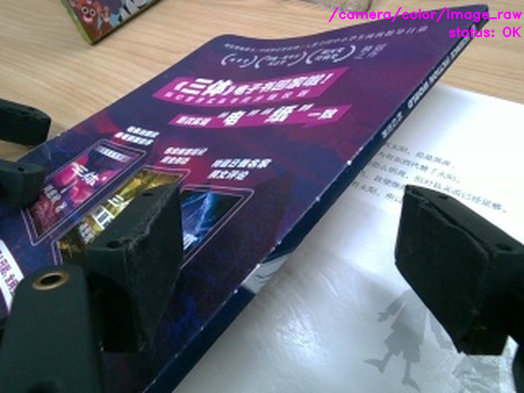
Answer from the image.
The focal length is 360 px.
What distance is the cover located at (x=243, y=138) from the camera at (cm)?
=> 15.8 centimeters
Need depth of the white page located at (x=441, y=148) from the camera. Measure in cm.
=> 14.5 centimeters
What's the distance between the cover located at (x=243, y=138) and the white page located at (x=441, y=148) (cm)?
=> 8.3 centimeters
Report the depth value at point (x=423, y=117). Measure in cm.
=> 15.6 centimeters
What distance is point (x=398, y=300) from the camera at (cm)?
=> 11.0 centimeters
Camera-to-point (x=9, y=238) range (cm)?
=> 17.4 centimeters
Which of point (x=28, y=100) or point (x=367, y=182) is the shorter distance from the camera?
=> point (x=367, y=182)
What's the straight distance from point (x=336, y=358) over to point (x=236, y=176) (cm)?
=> 7.1 centimeters
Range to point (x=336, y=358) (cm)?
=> 10.2 centimeters
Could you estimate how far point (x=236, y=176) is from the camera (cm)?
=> 13.7 centimeters
